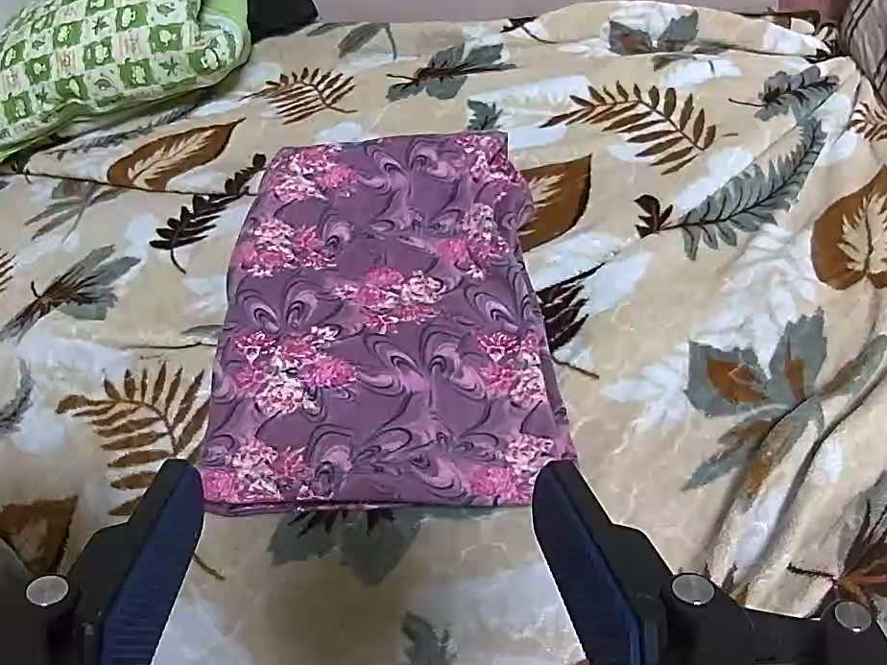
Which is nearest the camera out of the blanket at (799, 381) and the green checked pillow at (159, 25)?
blanket
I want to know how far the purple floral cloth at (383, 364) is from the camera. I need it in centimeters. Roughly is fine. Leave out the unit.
35
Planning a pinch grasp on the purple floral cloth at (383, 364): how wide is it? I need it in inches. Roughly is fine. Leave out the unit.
8
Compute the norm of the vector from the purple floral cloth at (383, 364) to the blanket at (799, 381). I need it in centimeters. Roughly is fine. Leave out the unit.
28
